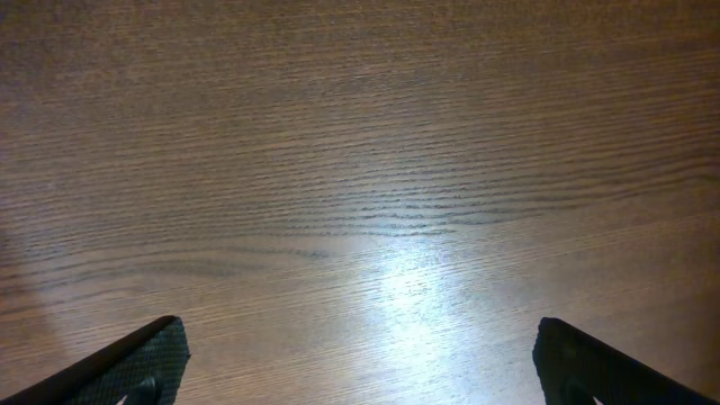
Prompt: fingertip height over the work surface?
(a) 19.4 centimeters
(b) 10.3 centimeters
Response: (b) 10.3 centimeters

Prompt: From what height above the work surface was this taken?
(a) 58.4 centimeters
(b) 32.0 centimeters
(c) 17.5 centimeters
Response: (c) 17.5 centimeters

